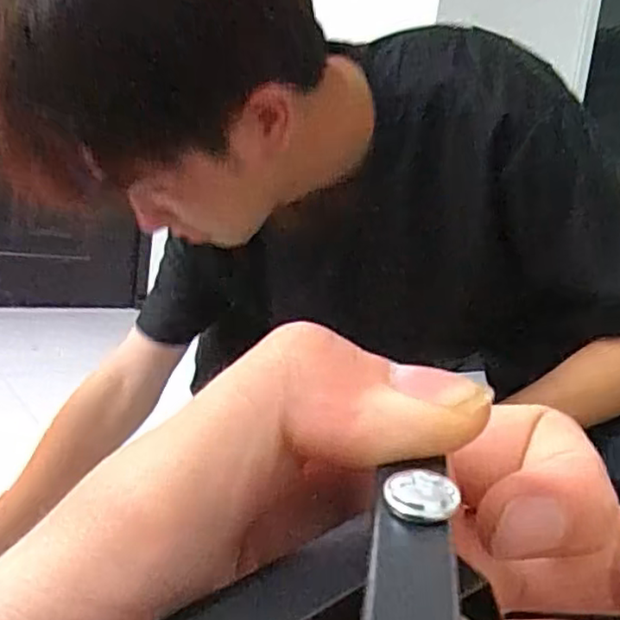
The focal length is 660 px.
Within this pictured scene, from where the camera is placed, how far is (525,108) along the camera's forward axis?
53.2 centimetres

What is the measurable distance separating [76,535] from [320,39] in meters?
0.469

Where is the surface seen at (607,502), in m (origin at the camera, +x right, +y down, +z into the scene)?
(0.049, 0.032, 0.107)

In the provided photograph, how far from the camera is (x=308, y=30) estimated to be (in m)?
0.479

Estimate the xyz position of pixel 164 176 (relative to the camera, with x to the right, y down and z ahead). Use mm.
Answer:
(-99, -91, 448)

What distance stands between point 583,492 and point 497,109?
0.482 meters

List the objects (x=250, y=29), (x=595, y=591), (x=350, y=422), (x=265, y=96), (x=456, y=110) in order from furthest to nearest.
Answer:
1. (x=456, y=110)
2. (x=250, y=29)
3. (x=265, y=96)
4. (x=595, y=591)
5. (x=350, y=422)

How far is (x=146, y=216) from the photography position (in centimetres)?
51.3

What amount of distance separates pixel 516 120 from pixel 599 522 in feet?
1.554

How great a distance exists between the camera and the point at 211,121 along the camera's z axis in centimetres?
67.6

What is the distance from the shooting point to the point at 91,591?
0.087m

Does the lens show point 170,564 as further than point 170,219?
No

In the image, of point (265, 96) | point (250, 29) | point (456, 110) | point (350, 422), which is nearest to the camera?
point (350, 422)

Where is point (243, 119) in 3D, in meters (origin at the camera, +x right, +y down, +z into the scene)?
(-0.045, -0.129, 0.443)

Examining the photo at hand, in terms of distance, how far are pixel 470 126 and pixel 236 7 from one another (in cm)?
20.8

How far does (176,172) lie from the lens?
443 mm

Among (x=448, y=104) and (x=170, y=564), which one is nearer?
(x=170, y=564)

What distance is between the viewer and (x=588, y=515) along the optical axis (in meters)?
0.106

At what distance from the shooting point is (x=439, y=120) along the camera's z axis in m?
0.557

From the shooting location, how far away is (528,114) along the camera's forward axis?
52.8 centimetres

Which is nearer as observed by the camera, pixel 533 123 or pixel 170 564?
pixel 170 564

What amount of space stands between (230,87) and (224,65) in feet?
0.135
